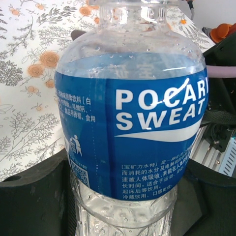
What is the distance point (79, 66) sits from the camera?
6.7 centimetres

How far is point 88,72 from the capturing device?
0.064 metres

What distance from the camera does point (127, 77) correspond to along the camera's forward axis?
6.0 centimetres

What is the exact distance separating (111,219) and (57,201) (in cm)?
2.7

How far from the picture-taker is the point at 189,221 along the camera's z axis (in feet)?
0.259

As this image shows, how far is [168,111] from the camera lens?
64mm

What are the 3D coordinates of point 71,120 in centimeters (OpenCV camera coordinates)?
(-1.7, 0.1, 7.1)

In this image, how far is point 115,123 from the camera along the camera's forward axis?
63mm

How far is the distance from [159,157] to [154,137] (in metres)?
0.010

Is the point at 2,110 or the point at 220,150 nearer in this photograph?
the point at 2,110

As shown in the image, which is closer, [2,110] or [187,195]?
[187,195]

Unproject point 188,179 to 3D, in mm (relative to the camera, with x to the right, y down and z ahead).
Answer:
(29, 26, 80)

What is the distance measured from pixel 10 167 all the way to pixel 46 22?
1.042ft

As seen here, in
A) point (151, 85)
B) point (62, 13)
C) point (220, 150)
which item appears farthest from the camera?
point (220, 150)

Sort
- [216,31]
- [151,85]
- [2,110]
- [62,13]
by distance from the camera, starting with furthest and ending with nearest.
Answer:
1. [216,31]
2. [62,13]
3. [2,110]
4. [151,85]

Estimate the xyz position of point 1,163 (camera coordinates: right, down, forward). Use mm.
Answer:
(-191, 74, 314)

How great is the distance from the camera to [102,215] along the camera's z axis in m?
0.090

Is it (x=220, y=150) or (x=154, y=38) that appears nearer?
(x=154, y=38)

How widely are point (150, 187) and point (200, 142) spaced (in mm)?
451

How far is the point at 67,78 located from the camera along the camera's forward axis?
67 mm

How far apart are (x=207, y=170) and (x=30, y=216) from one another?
7.4cm

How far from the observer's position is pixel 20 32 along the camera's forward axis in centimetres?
40.1

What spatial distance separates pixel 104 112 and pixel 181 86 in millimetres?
27
